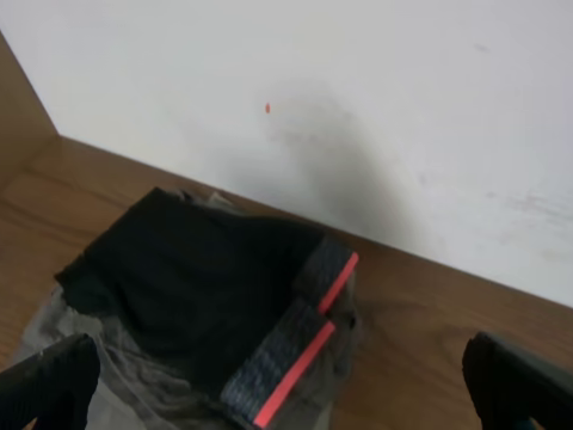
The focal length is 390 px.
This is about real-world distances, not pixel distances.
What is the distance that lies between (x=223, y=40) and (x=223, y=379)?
1.010ft

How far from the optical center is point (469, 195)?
40.4 cm

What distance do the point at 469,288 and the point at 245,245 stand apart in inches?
11.58

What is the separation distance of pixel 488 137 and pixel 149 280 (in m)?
0.340

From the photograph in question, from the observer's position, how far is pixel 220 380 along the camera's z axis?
32.5 centimetres

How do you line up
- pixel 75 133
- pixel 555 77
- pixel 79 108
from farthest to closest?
1. pixel 75 133
2. pixel 79 108
3. pixel 555 77

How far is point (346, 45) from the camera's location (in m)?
0.330

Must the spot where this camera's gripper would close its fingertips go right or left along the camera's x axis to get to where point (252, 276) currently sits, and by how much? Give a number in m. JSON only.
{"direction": "left", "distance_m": 0.032}

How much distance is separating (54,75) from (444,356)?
0.591 m

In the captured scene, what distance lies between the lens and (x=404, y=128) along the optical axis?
372 mm

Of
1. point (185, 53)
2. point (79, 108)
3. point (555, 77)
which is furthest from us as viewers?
point (79, 108)

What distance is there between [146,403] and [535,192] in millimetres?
403

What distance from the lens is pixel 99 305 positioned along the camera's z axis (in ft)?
1.180

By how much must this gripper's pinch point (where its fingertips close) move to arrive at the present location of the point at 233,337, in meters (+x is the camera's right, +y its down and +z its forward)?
(-0.046, 0.075, 0.249)

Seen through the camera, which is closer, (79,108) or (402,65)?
(402,65)

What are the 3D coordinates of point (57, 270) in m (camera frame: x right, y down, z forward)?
(-0.281, 0.068, 0.470)

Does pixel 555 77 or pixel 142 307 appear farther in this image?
pixel 142 307

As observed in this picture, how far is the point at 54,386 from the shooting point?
0.077 m

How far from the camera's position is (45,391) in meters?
0.074

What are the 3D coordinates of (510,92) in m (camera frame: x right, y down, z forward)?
(0.180, -0.098, 0.311)

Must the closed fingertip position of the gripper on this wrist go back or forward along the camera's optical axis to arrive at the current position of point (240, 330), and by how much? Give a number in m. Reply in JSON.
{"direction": "forward", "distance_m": 0.253}

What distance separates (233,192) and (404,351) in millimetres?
302

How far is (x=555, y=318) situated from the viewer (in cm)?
47.2

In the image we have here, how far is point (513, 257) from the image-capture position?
45.1 cm

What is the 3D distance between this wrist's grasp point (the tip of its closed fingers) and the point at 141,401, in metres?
0.289

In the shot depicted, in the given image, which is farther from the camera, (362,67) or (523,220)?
(523,220)

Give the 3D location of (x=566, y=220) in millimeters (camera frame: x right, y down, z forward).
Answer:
(277, 5, 383)
